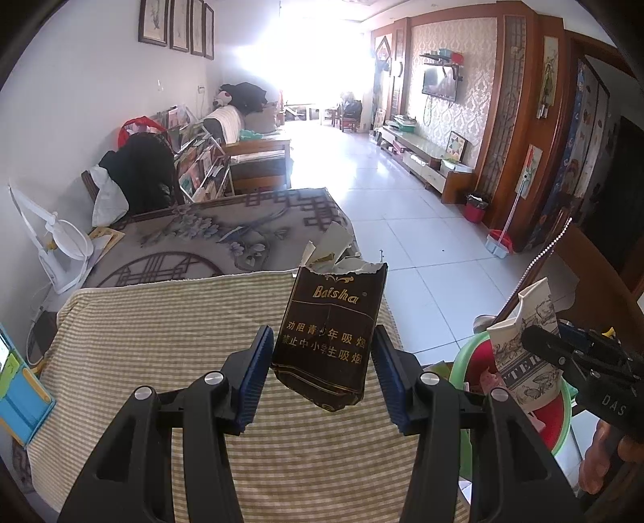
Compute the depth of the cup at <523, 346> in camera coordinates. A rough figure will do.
Approximately 13 centimeters.
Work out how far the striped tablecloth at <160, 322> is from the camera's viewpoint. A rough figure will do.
Approximately 37 centimeters.
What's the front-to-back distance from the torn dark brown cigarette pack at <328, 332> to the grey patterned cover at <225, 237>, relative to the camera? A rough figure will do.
Approximately 44 centimeters.
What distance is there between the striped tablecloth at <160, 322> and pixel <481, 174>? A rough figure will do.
Approximately 271 centimeters.
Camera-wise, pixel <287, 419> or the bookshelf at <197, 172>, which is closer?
Pixel <287, 419>.
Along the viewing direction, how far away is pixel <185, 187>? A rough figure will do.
Approximately 108 centimeters.
